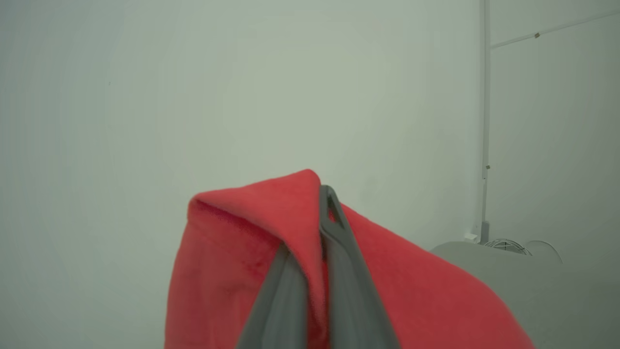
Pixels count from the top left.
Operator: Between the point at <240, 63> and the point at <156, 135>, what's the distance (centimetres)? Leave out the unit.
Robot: 20.0
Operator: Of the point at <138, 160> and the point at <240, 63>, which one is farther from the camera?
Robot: point at <240, 63>
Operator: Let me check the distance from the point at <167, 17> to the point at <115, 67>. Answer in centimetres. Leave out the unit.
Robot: 11.6
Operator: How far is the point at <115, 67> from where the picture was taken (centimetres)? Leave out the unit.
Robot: 35.6
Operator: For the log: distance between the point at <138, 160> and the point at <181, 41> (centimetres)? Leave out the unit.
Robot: 21.1
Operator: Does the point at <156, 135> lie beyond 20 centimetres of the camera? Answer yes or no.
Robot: Yes
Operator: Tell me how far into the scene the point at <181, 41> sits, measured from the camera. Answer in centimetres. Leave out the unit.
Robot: 39.7
